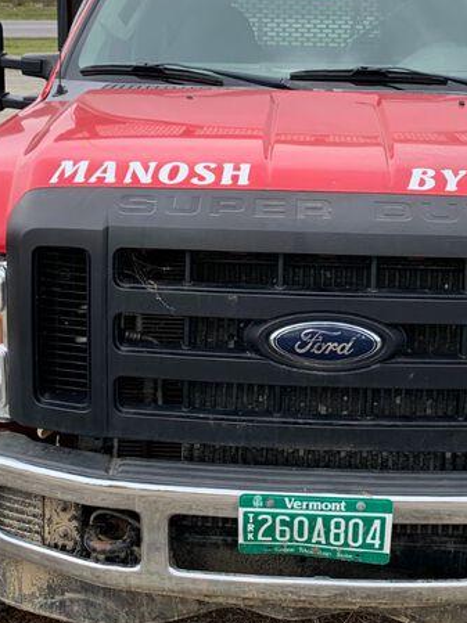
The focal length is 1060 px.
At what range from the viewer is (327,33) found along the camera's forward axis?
3.77 meters

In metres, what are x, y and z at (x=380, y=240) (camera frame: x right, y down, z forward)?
(0.32, -0.16, 2.31)

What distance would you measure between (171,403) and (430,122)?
1072 mm

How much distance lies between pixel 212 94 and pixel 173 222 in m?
1.05

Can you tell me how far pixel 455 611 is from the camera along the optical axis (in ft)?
8.68

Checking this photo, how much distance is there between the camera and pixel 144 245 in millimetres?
2365

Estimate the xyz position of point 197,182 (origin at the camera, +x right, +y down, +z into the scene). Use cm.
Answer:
(-8, -30, 245)

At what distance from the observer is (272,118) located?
291 centimetres

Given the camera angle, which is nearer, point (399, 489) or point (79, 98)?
point (399, 489)

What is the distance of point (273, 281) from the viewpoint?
2.39 metres

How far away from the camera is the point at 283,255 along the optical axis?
2.35 m

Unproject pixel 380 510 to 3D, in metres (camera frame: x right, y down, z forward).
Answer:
(0.32, 0.43, 2.36)

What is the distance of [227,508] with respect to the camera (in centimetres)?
239

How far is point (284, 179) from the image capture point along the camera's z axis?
2442 mm

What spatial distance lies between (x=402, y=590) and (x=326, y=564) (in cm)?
19

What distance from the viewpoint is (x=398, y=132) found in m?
2.77

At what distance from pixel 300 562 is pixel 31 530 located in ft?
2.12

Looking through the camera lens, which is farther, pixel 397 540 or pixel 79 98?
pixel 79 98

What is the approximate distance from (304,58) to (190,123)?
96 centimetres

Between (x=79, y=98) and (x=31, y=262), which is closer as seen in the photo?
(x=31, y=262)

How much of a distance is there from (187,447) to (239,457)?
0.12 m
